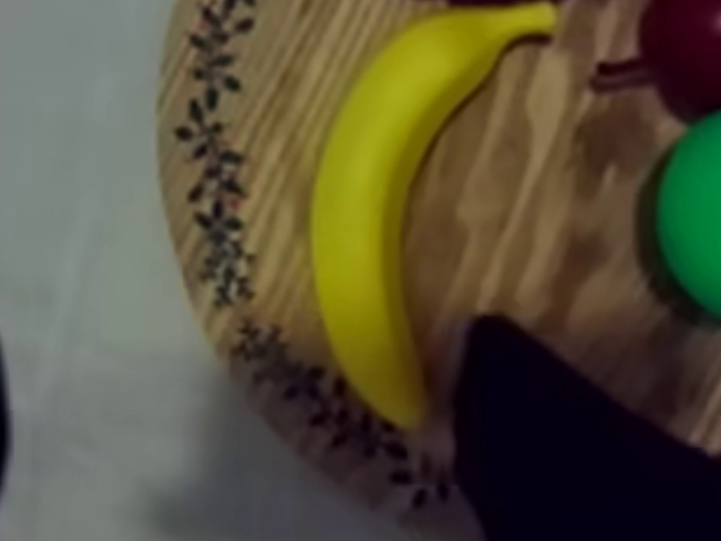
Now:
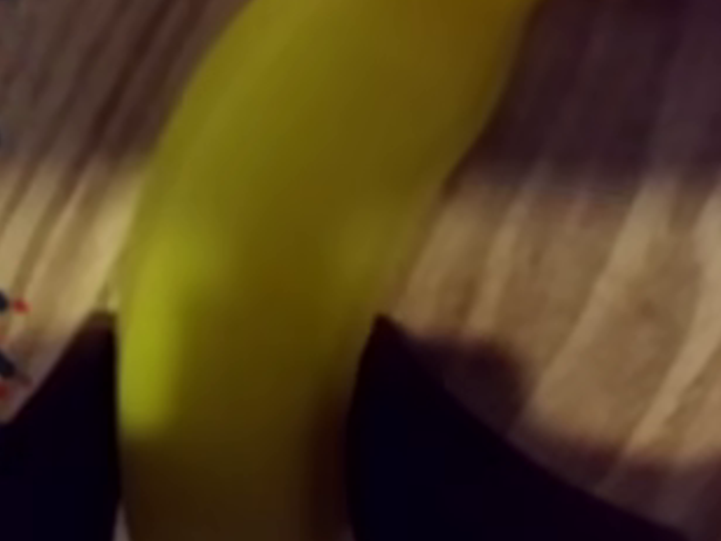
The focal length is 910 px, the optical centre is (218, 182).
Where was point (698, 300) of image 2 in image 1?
[530, 139]
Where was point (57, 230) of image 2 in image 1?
[262, 126]
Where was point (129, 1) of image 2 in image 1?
[290, 35]
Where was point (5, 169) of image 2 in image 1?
[242, 102]
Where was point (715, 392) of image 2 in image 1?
[549, 182]
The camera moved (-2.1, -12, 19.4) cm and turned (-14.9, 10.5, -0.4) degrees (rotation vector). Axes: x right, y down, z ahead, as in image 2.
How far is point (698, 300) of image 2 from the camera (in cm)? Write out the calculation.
In image 1: (530, 139)
Lens distortion: too large to triangulate
Estimated depth ~ 13.1 cm
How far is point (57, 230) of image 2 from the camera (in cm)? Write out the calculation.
In image 1: (262, 126)
Lens distortion: small
Corrected for the turn = (262, 126) rotated by (14.9, -10.5, 0.4) degrees = (93, -124)
Disparity in y = -124 - 230 = -354 px
Pixels from centre = -124 - 182 = -306 px
Depth = (focal length * move down - pixels from centre * move ahead) / disparity = (910 * (-12) - (-306) * 19.4) / (-354) = (-10920 - (-5936.4)) / (-354) = -4983.6 / (-354) = 14.1 cm
